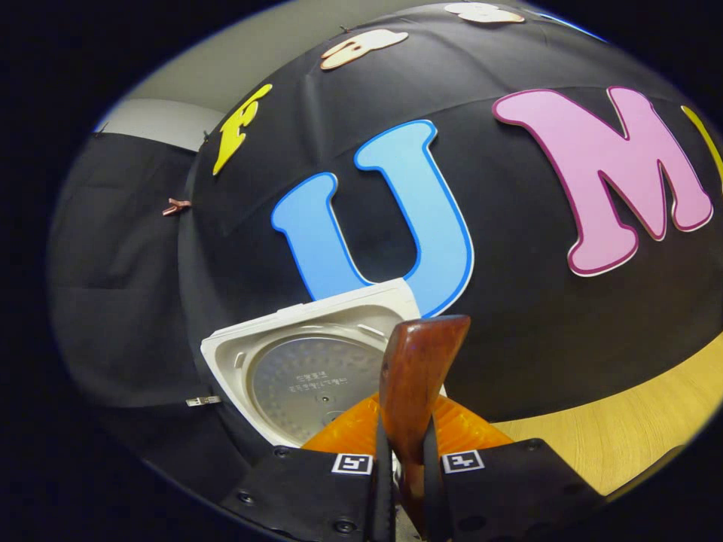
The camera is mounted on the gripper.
Relative to the camera, the raised lid at pixel <305, 369> sits at a depth of 19.4 cm.
Going straight from the spot at pixel <596, 228> to the raised lid at pixel <305, 369> covers 38.9 cm.
Checking the spot at pixel <238, 144> against the spot at pixel <498, 189>, the one with less depth is the spot at pixel <498, 189>.
Of the pair the spot at pixel <596, 228> and the spot at pixel <390, 436>, the one farther out is the spot at pixel <596, 228>.
By my estimate, the spot at pixel <587, 238> is 20.7 cm from the camera.
In the real scene, the spot at pixel <390, 436> and the spot at pixel <498, 189> are separated by 31.2 cm, point to point.
The actual distance between the spot at pixel <587, 238> and the spot at pixel <238, 144> is close to 75.4 cm.
A string stretched from the spot at pixel <326, 195> to the spot at pixel <236, 148> would measure 38.8 cm.
